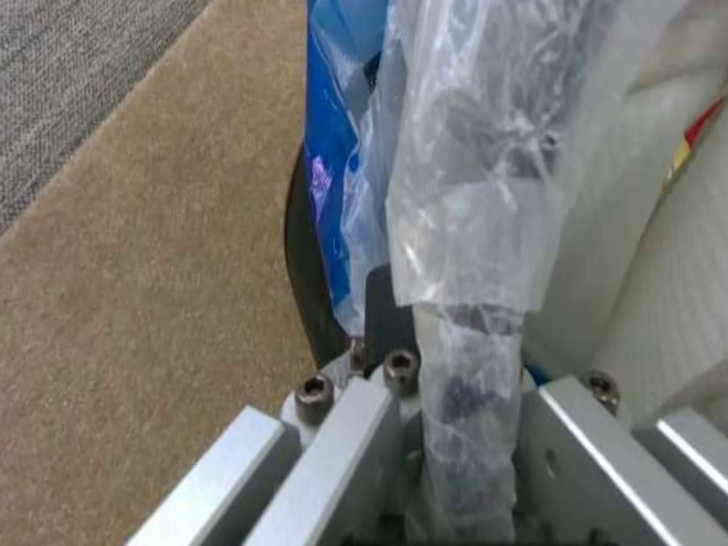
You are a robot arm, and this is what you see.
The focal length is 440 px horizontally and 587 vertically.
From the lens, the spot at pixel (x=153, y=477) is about 31.4 cm away.
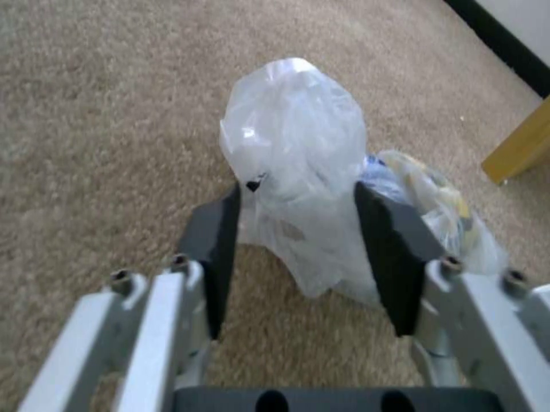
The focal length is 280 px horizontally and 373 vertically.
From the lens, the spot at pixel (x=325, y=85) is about 13.9 cm away.
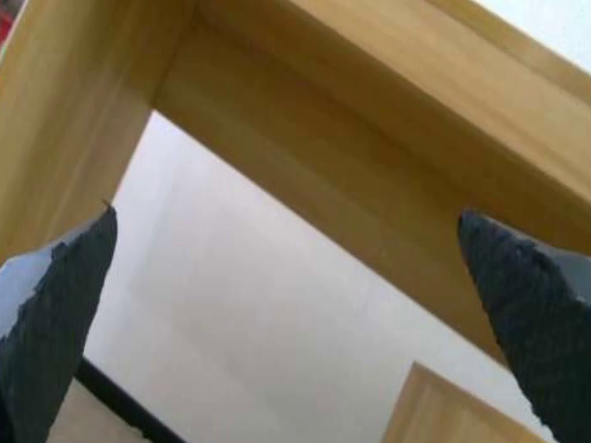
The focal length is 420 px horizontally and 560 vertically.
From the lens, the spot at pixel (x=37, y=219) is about 66.1 cm away.
